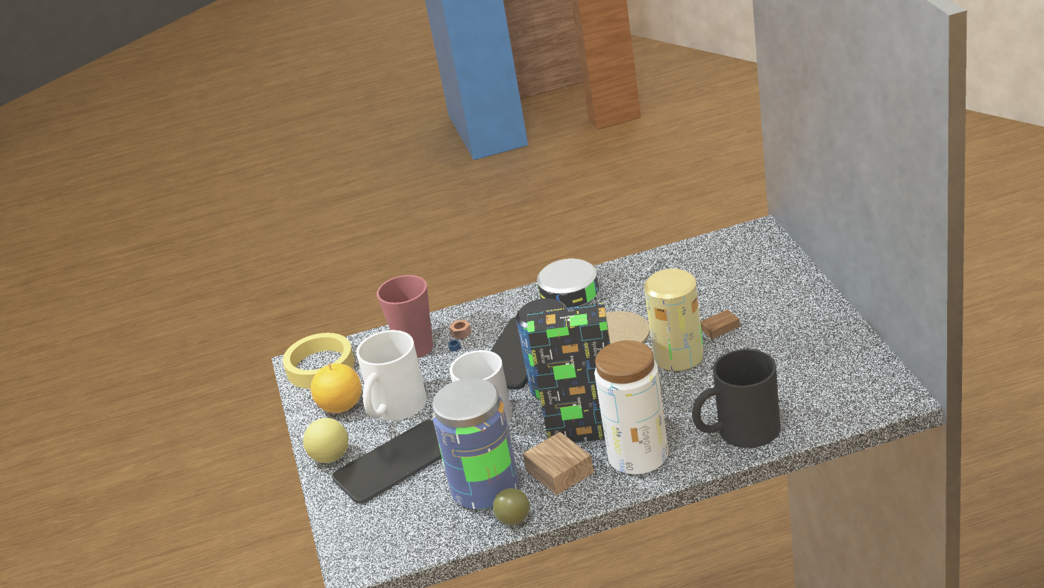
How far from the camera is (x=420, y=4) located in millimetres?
5256

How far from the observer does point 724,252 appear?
6.956 ft

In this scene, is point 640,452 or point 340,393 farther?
point 340,393

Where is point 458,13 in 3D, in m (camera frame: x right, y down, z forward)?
(-0.173, -0.760, 3.973)

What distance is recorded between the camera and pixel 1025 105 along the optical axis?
3885 mm

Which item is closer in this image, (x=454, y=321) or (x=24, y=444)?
(x=454, y=321)

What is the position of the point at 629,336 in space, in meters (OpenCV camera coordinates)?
(0.144, 0.057, 1.980)

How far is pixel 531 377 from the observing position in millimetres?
1883

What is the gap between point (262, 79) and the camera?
4928 mm

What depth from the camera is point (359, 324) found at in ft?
11.829

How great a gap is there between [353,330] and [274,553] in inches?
30.09

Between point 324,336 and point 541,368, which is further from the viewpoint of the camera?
point 324,336

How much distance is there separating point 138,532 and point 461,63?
1625mm

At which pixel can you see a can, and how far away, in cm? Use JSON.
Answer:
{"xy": [674, 319], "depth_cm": 185.5}

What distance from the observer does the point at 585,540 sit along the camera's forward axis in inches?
112.30

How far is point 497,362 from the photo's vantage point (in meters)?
1.857

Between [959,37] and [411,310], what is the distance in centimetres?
81.1

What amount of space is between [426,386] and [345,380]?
11.5cm
